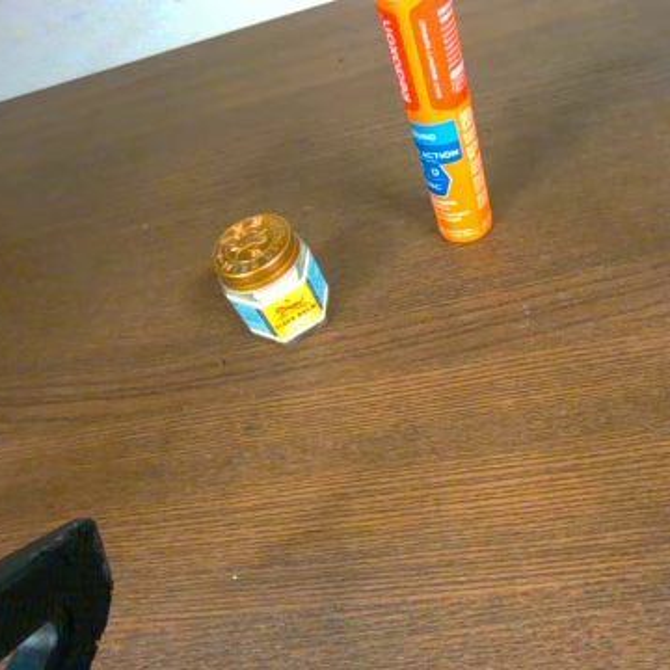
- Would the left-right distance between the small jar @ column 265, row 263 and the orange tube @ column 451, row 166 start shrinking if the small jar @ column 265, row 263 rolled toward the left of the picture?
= no
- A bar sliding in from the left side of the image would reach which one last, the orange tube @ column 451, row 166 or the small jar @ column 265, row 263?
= the orange tube
